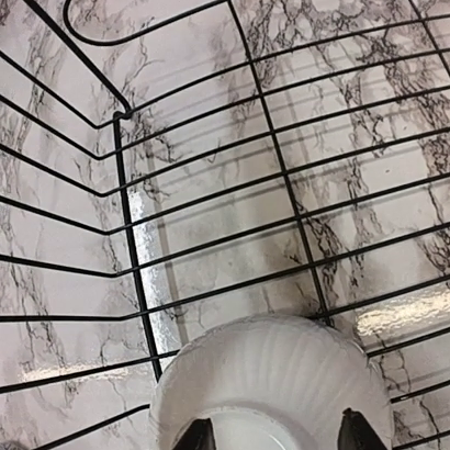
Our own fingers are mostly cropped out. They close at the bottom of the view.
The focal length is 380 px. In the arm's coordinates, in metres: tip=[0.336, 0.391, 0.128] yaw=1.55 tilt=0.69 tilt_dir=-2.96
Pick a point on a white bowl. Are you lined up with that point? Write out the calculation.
White bowl: at (274, 380)
Going straight down, the gripper lands at: (289, 408)
Gap right in the image: about -0.006 m
Gap up in the image: about 0.009 m
Image right, in the arm's axes = (cos(yaw), sin(yaw)) = (cos(1.55), sin(1.55)) = (0.021, 1.000)
Image up, in the arm's axes = (-sin(yaw), cos(yaw)) = (-1.000, 0.021)
Move = gap right * image right + gap up * image up = -0.006 * (0.021, 1.000) + 0.009 * (-1.000, 0.021) = (-0.009, -0.006) m
Target = tip + move = (0.336, 0.391) + (-0.009, -0.006) = (0.327, 0.385) m
Distance to move = sqrt((-0.009)^2 + (-0.006)^2) = 0.011 m
Lined up (within 0.02 m)? 0.011 < 0.02, so yes
